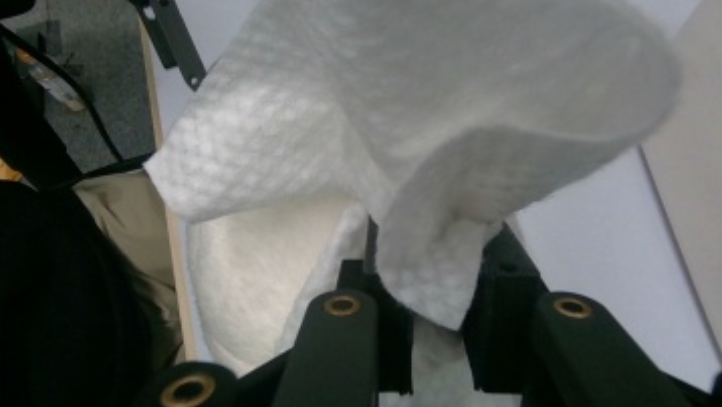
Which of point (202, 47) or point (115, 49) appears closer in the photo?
point (202, 47)

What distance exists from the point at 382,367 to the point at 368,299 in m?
0.015

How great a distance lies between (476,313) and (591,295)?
0.234m

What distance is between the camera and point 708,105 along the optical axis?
0.775ft

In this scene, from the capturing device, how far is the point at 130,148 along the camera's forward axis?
1147mm

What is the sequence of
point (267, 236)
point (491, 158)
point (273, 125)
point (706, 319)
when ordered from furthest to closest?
point (706, 319), point (267, 236), point (273, 125), point (491, 158)

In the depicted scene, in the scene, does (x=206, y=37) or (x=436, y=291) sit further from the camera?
(x=206, y=37)

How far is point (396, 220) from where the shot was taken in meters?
0.072

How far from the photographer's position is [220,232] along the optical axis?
0.401 ft

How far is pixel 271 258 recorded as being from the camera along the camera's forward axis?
11.6 centimetres

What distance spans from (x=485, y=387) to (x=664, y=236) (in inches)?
10.88

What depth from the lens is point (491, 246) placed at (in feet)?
0.271

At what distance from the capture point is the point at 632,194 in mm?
298

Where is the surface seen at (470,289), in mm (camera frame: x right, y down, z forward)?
(19, 15, 75)

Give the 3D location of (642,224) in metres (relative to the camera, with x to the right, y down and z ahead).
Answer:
(0.193, 0.014, 0.288)

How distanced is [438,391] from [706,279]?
0.251 metres

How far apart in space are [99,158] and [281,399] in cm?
126.7

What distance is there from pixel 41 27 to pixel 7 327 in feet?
4.477

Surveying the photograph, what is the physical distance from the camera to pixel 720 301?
240 mm

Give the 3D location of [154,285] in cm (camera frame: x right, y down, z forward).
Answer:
(-18.9, 7.5, 41.4)

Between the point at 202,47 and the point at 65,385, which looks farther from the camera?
the point at 202,47

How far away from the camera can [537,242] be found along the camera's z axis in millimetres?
288

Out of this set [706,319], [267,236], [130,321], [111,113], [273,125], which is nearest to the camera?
[273,125]
